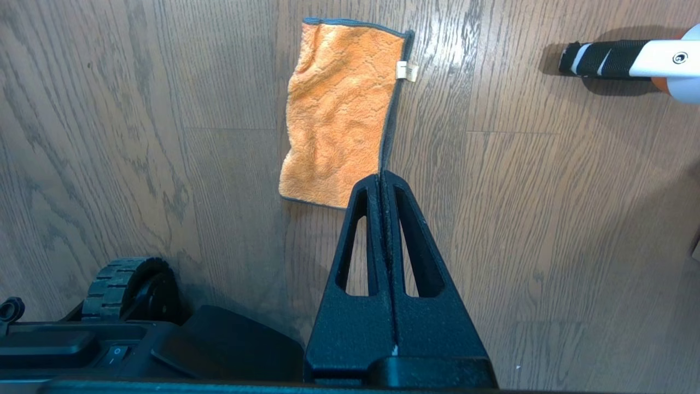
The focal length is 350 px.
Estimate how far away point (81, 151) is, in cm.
49.1
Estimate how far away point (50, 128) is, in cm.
48.0
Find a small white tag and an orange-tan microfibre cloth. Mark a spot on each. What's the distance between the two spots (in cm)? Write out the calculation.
Small white tag: at (407, 69), depth ≈ 43.6 cm
Orange-tan microfibre cloth: at (343, 82), depth ≈ 43.9 cm
Offset across the image ≈ 8.0 cm
Depth offset = 43.9 − 43.6 = 0.3 cm
Distance = √(offset across the image² + depth offset²) = √(8.0² + 0.3²) = 8.0 cm
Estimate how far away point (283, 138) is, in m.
0.48
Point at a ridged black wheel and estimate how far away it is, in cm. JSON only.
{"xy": [122, 277], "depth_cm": 46.0}
